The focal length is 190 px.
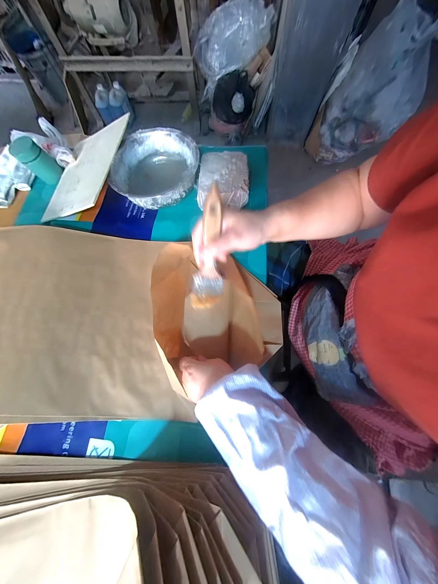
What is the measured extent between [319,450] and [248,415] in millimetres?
86

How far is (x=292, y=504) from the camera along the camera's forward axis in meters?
0.18

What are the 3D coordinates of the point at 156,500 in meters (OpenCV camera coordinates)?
(-0.085, 0.287, 0.257)

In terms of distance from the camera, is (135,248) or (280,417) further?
(135,248)

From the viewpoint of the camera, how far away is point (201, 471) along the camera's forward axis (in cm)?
28.5

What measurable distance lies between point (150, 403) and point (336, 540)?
28.9cm

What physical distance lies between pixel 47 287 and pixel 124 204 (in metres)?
0.28

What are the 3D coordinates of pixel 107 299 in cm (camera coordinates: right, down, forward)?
(-23.0, 1.6, 38.6)

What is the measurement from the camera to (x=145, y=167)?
52.0 cm

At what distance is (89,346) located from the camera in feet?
1.14

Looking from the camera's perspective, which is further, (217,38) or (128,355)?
(217,38)

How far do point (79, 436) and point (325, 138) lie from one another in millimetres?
1724

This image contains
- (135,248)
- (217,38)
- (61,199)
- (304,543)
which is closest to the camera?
(304,543)

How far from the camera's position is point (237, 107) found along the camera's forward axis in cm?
132.2

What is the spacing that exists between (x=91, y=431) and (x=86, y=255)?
0.35 m

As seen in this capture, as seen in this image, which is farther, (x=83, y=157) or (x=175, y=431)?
(x=83, y=157)

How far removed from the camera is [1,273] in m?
0.38

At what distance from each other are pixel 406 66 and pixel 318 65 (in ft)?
1.28

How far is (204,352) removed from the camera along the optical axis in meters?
0.34

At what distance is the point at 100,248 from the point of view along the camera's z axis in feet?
1.43

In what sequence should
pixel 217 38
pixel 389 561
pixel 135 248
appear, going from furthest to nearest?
pixel 217 38 > pixel 135 248 > pixel 389 561

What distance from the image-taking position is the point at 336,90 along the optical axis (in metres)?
1.00

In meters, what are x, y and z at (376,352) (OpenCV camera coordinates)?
(0.184, 0.070, 0.218)
